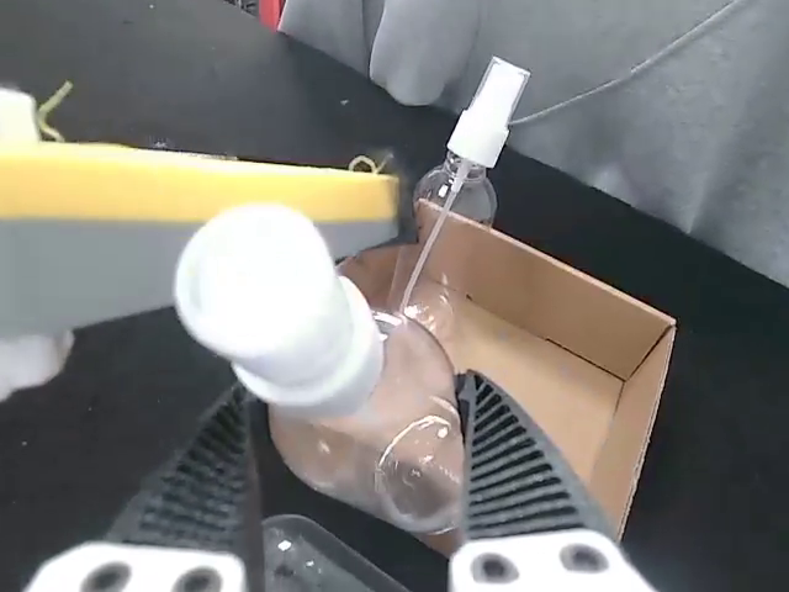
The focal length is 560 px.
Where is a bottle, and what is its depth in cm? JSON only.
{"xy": [354, 381], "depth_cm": 10.6}
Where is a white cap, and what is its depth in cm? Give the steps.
Location: (477, 141)
Endpoints: (469, 159), (512, 64)
Apparent size = sqrt((512 - 469)^2 + (159 - 64)^2) = 104 px
Actual size ≈ 4.2 cm
Depth = focal length * actual size / apparent size = 560 * 4.2 / 104 = 22.6 cm
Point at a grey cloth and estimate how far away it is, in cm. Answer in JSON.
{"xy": [656, 101], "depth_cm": 37.5}
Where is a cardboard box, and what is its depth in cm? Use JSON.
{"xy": [580, 350], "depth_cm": 31.0}
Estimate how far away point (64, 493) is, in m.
0.224
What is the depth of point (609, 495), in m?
0.224
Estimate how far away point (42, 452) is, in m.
0.233
